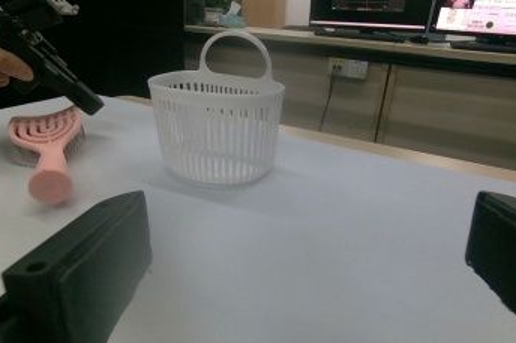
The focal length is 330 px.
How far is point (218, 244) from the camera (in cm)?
25.1
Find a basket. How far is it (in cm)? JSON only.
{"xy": [216, 108], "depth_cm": 29.2}
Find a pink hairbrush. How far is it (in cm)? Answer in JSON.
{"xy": [48, 135], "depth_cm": 35.1}
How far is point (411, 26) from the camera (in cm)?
157.5
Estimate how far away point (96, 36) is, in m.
1.116
